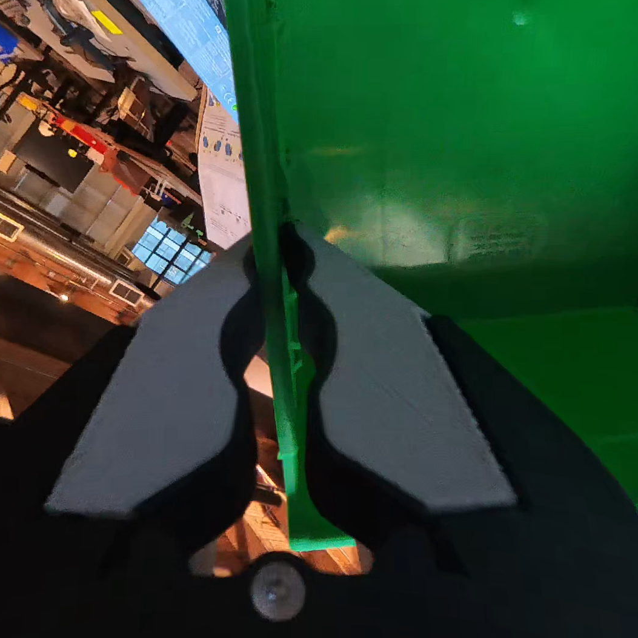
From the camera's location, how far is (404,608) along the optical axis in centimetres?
5.4

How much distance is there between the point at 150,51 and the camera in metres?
1.310

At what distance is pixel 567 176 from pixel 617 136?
0.024m

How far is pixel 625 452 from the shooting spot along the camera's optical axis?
17.8 centimetres

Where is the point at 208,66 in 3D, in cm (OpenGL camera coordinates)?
(-13.1, 29.8, -53.5)

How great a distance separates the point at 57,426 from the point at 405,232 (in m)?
0.163

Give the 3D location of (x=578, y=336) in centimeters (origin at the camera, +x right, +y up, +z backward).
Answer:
(11.2, -0.5, -22.4)

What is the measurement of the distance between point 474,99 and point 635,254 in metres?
0.106

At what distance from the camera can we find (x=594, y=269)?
0.228 m

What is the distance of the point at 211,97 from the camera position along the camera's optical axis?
1087 millimetres

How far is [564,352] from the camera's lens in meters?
0.217

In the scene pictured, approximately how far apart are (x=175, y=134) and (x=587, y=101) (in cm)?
510.7

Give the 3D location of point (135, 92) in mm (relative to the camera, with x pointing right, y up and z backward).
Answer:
(-682, 848, -1679)

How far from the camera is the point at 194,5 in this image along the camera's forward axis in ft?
1.547

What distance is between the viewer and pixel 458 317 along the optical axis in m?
0.230

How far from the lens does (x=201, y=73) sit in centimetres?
53.9
